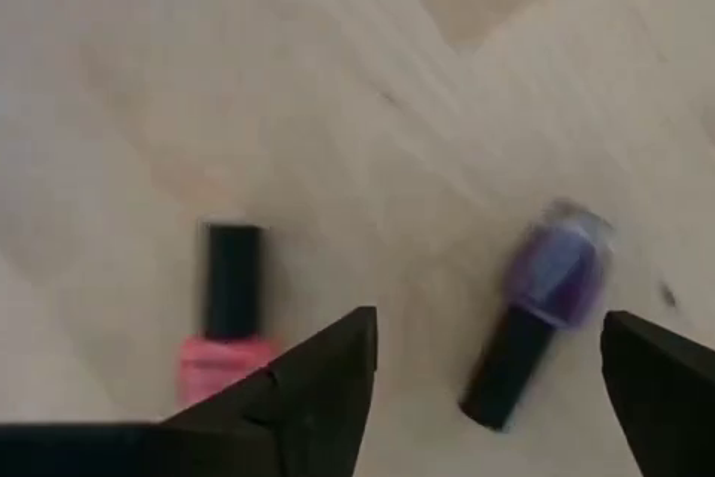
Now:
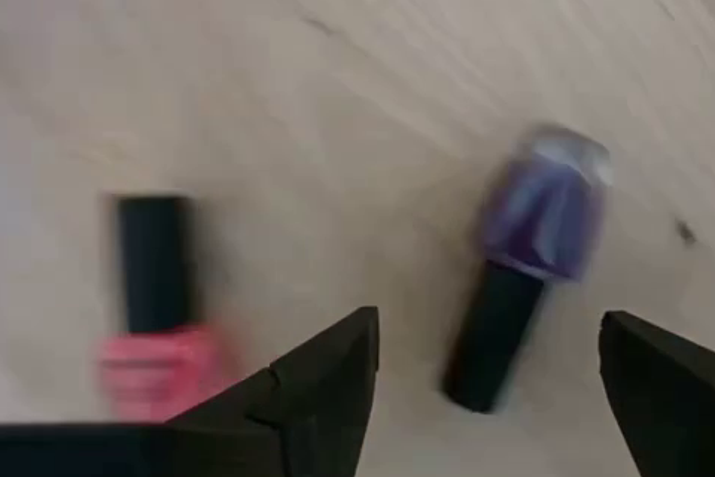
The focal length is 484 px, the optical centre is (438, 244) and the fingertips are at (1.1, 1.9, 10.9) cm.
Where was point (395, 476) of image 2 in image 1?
out of view
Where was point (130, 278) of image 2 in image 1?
[213, 292]
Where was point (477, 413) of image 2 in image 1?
[490, 431]
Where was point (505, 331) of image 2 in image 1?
[518, 364]
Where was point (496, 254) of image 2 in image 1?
[518, 300]
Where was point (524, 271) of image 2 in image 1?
[539, 316]
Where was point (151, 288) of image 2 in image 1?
[230, 302]
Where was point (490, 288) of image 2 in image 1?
[510, 327]
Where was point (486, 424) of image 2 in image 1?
[497, 441]
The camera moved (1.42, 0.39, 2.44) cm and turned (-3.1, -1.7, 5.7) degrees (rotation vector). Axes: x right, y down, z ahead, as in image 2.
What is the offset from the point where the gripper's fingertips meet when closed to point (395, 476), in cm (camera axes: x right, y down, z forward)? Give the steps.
In image 1: out of view, so can't triangulate
Depth ≈ 12.1 cm
Right of the camera = (x - centre x) · depth / focal length = (395 - 438) · 12.1 / 484 = -1.1 cm
Down from the camera = (y - centre y) · depth / focal length = (476 - 244) · 12.1 / 484 = 5.8 cm
Offset = (right, down, depth) - fingertips = (-1.1, 5.8, 12.1) - (1.1, 1.9, 10.9) = (-2.2, 3.9, 1.2) cm
If I closed now, would that point be between the fingertips? no
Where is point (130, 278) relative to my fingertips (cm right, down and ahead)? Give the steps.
In image 1: (213, 292)
Lens distortion: small
Corrected for the turn = (213, 292) rotated by (3.1, 1.7, -5.7) degrees = (236, 286)
Parallax in x = 236 - 130 = 106 px
Pixels from centre = 236 - 438 = -202 px
Depth = (focal length · move right - pixels from centre · move ahead) / parallax = (484 · 1.42 - (-202) · 2.44) / 106 = (687.28 - (-492.88)) / 106 = 1180.16 / 106 = 11.1 cm
Right of the camera = (x - centre x) · depth / focal length = (130 - 438) · 11.1 / 484 = -7.1 cm
Down from the camera = (y - centre y) · depth / focal length = (278 - 244) · 11.1 / 484 = 0.8 cm
Offset = (right, down, depth) - fingertips = (-7.1, 0.8, 11.1) - (1.1, 1.9, 10.9) = (-8.2, -1.1, 0.2) cm
If I closed now, would that point be between the fingertips? no
